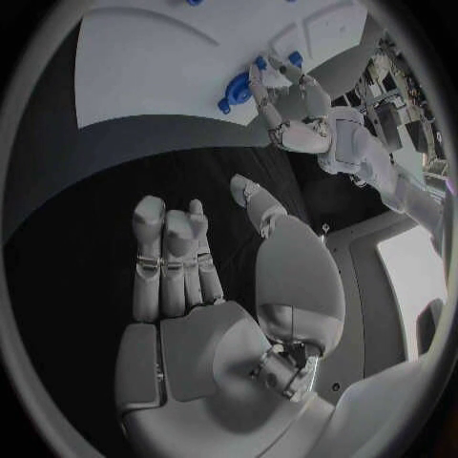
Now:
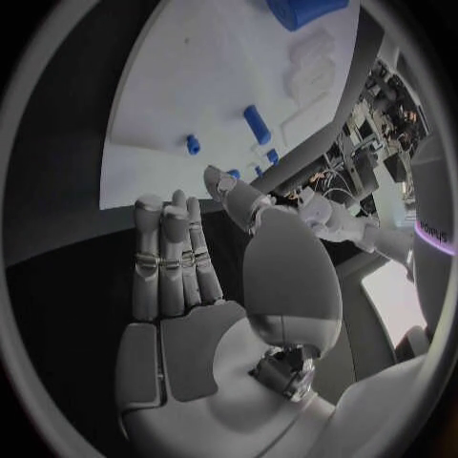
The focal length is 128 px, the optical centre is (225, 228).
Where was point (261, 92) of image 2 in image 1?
out of view
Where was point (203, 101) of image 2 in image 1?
out of view
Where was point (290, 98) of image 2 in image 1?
out of view
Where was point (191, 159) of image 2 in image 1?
[193, 43]
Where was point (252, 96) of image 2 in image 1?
out of view
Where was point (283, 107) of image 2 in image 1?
out of view
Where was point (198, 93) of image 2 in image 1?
out of view
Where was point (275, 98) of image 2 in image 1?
out of view
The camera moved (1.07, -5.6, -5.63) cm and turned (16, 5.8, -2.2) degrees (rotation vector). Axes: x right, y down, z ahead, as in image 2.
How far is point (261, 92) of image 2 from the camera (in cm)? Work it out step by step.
Same point in image 1: out of view, so can't triangulate
Estimated depth ≈ 11.7 cm
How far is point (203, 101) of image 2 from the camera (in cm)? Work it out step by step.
Same point in image 1: out of view, so can't triangulate
Estimated depth ≈ 10.3 cm
